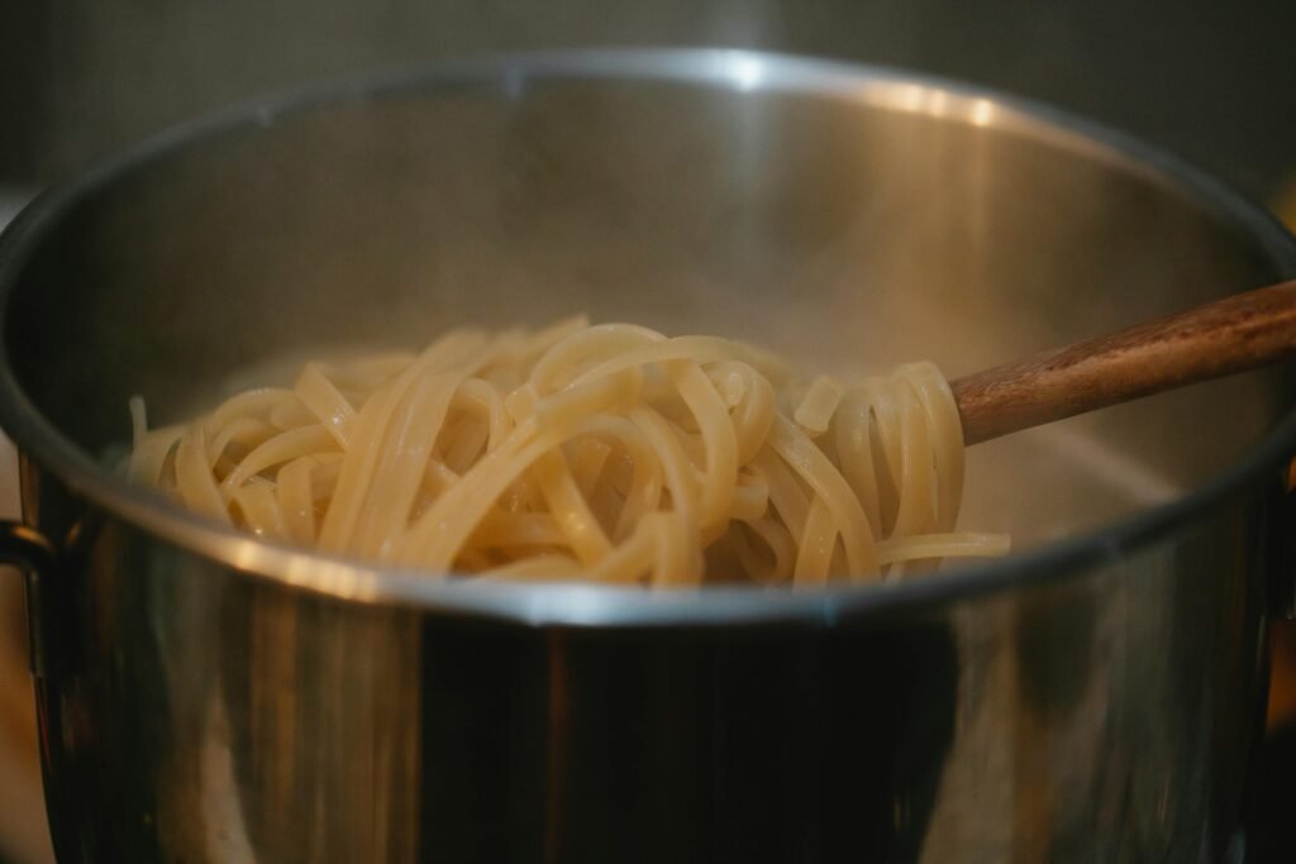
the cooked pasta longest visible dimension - 0.140 m.
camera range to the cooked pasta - 0.366 m.
